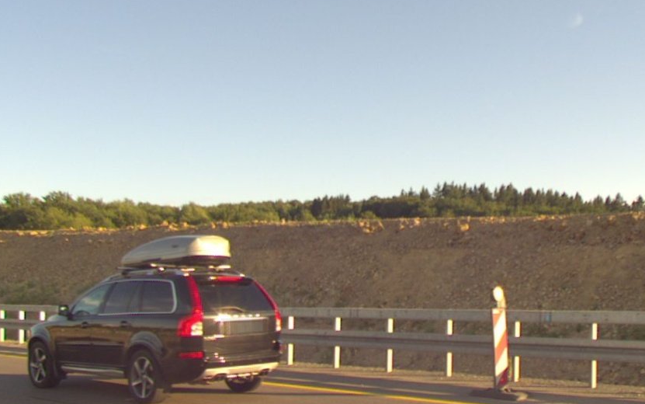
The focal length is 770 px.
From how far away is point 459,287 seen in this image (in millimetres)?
21676

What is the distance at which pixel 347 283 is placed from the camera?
24865 millimetres

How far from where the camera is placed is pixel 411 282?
23.0 meters

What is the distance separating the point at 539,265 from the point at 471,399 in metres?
11.0

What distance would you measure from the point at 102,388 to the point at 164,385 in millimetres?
1413

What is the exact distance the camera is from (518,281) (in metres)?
20.6

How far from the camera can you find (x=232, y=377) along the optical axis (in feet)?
29.5

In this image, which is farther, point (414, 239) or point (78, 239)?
point (78, 239)

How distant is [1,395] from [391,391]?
6.08 metres

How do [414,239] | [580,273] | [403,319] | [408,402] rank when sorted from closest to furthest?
[408,402] → [403,319] → [580,273] → [414,239]

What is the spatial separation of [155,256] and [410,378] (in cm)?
2254

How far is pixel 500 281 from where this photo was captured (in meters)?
21.0

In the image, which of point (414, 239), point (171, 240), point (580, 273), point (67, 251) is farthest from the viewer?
point (67, 251)

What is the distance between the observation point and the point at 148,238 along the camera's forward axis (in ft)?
124

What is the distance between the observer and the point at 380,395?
11.2 metres

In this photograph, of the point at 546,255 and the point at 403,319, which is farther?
the point at 546,255

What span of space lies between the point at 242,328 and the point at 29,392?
5.16 metres

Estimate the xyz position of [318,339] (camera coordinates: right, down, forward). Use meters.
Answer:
(-0.04, 1.62, 9.29)

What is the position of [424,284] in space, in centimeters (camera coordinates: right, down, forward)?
(304, 238, 2264)

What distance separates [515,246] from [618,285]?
174 inches

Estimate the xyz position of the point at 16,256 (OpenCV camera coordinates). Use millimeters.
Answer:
(-16970, 3001, 43797)

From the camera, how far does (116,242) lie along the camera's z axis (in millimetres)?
38798
